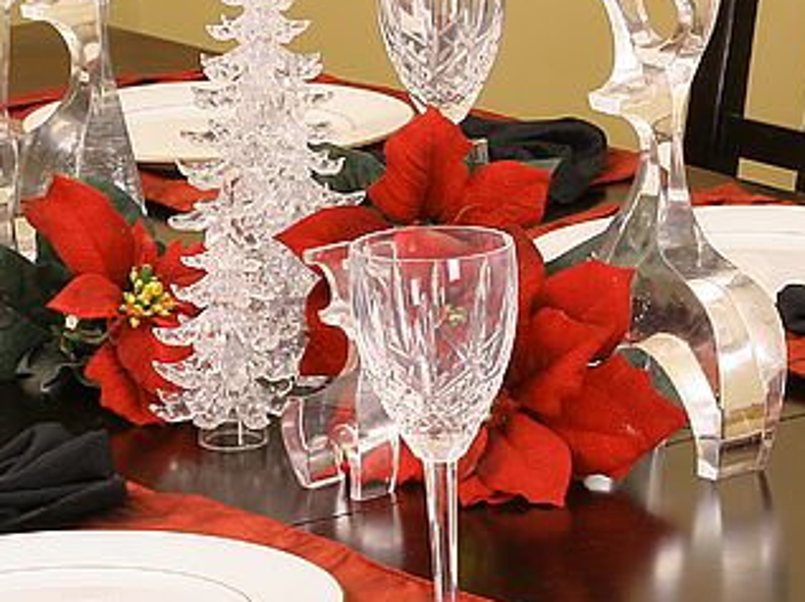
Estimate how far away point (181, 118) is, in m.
2.43
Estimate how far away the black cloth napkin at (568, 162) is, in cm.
228.9
